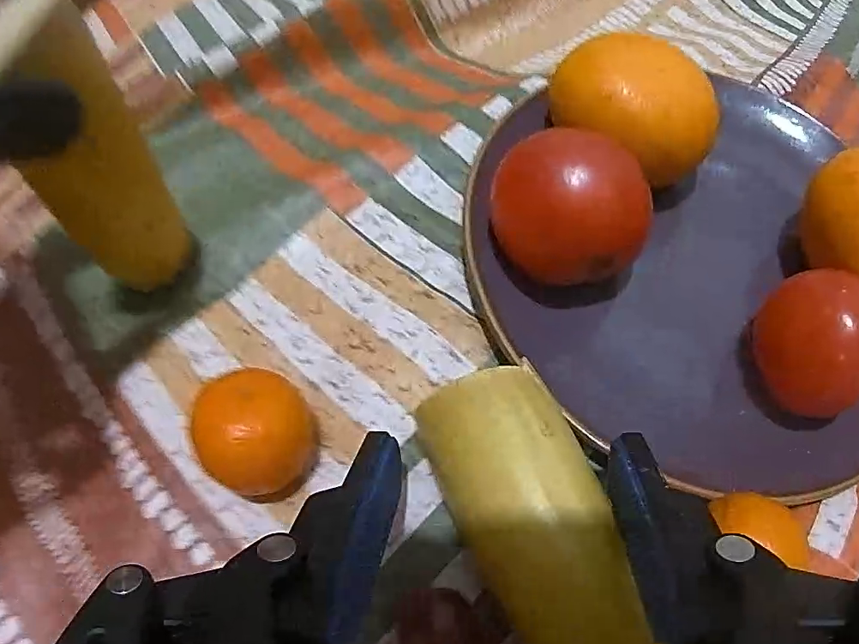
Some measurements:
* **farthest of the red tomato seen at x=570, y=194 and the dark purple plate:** The dark purple plate
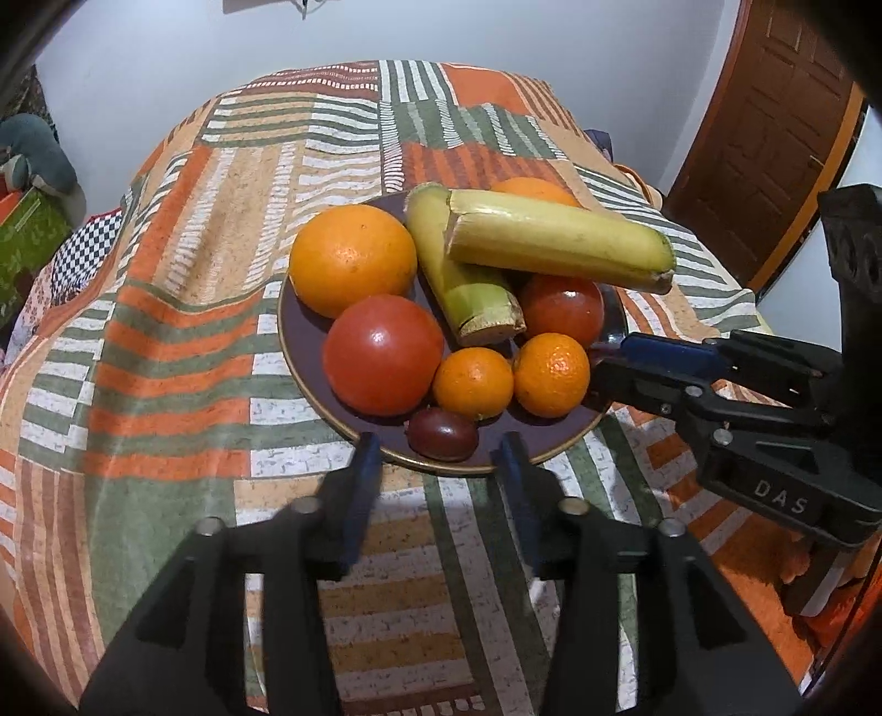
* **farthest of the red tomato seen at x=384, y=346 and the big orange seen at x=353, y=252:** The big orange
